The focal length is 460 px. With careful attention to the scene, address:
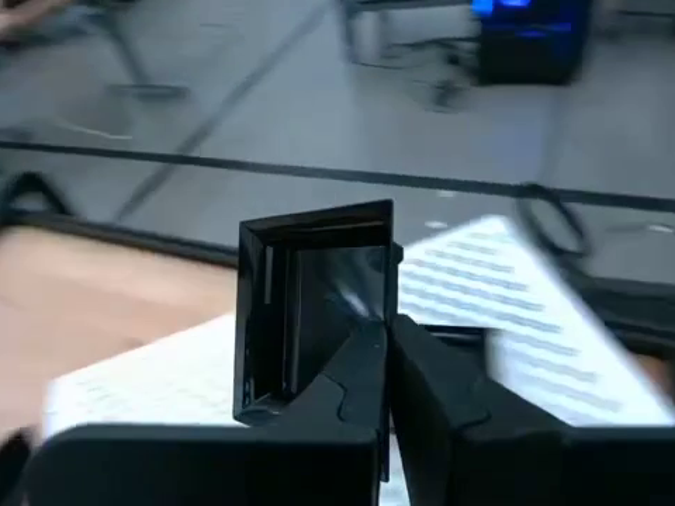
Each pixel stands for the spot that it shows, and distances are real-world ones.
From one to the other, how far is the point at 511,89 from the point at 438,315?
7.449 feet

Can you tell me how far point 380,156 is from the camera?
6.801 feet

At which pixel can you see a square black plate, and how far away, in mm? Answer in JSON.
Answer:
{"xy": [314, 309], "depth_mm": 130}

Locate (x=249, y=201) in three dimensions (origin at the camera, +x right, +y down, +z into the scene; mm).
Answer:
(-390, -227, 2018)

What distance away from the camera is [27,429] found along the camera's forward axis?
42.6cm

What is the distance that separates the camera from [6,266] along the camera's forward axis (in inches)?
24.46

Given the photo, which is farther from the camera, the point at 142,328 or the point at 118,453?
the point at 142,328

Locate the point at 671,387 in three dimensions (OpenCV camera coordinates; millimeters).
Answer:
(250, 101, 338)

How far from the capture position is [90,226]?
617 mm

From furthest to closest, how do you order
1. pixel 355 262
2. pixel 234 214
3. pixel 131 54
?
pixel 131 54
pixel 234 214
pixel 355 262

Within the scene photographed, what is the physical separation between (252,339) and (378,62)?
2.845 metres

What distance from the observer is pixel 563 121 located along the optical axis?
1.970m

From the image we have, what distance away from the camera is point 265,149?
2.296 metres

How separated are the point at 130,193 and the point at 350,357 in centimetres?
243.1

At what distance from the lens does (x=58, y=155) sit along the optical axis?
2.683m

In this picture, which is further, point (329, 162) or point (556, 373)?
point (329, 162)

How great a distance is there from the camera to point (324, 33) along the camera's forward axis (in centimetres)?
318.3

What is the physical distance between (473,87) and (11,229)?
2.162 metres
